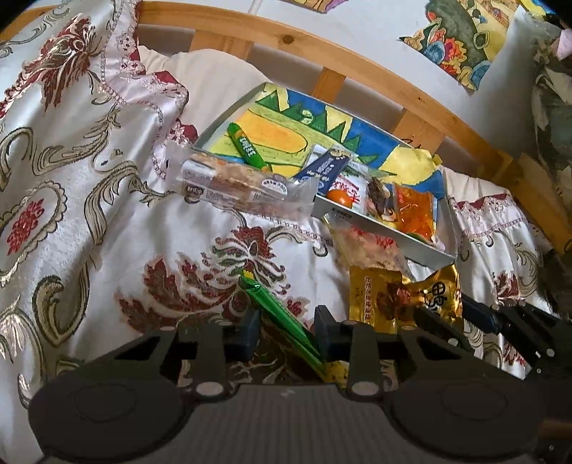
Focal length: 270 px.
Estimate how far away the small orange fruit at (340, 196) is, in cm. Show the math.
Actual span ≈ 2.9 cm
Opposite edges: (328, 191), (352, 202)
Span in the image = √((352 − 328)² + (202 − 191)²) = 26 px
Distance = focal length × actual span / span in the image = 270 × 2.9 / 26 = 30.1 cm
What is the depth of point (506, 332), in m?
0.135
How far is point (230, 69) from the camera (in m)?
0.361
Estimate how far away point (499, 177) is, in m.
0.504
